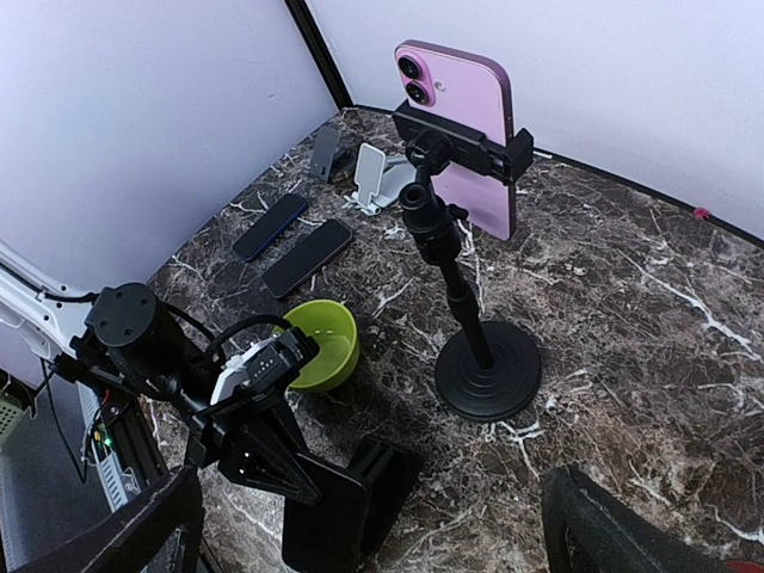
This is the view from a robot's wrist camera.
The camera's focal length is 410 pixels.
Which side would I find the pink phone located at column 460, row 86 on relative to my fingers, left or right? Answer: Easy: right.
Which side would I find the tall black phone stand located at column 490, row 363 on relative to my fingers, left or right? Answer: Easy: right.
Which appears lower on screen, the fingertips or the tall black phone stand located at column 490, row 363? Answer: In the photo, the fingertips appear lower than the tall black phone stand located at column 490, row 363.
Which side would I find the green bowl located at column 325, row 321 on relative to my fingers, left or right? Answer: Easy: left.
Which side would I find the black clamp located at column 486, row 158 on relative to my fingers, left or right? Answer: Easy: right.
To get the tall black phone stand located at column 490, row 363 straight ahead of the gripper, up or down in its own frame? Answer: Move the gripper down.
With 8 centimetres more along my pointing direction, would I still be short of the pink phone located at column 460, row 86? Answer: yes
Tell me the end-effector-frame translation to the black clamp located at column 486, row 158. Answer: Shift 2.5 inches right, 2.4 inches up and 6.3 inches forward.
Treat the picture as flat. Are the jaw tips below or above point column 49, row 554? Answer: The jaw tips appear above point column 49, row 554 in the picture.
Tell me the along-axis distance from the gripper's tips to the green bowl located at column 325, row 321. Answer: 14.1 inches forward.
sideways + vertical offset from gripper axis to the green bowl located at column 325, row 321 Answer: In the gripper's own frame, pointing the fingers straight at the green bowl located at column 325, row 321 calls for a shift of 2.2 inches left and 6.2 inches down.
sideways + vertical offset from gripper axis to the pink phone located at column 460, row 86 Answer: The sideways and vertical offset from the gripper's axis to the pink phone located at column 460, row 86 is 1.8 inches right and 3.9 inches up.
